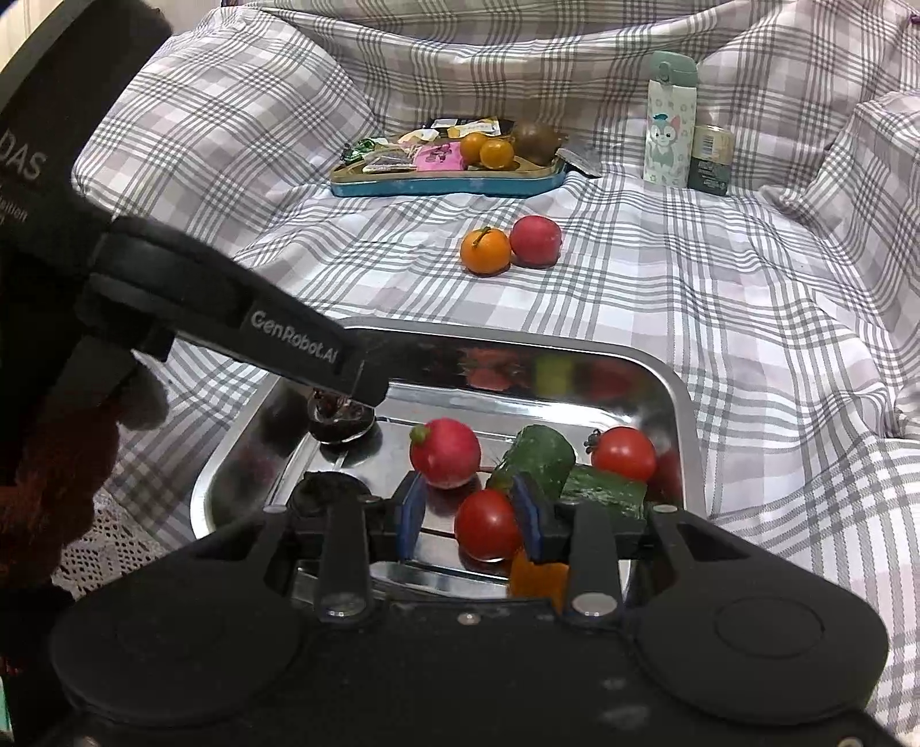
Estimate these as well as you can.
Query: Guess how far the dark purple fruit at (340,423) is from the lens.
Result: 24.0 centimeters.
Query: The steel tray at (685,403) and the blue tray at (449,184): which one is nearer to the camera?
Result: The steel tray.
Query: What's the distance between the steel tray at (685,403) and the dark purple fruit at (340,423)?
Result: 19.6 centimeters.
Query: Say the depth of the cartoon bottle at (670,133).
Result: 43.2 centimeters.
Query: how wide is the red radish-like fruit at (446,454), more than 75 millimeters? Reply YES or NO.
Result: NO.
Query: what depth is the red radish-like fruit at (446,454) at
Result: 20.6 centimeters.
